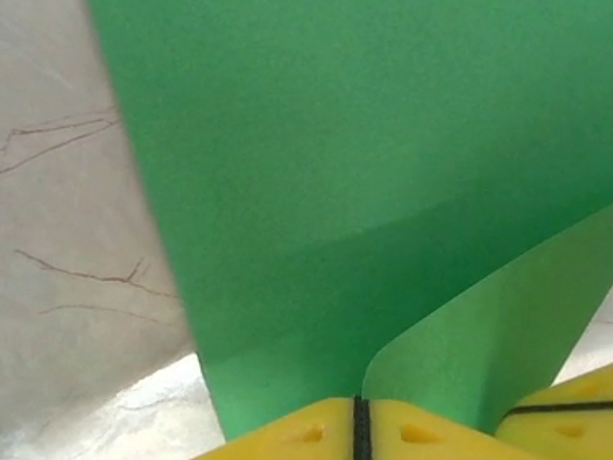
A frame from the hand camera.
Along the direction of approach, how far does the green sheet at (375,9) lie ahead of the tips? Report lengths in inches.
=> About 1.8 inches
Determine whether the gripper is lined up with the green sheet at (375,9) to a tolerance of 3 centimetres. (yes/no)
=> No
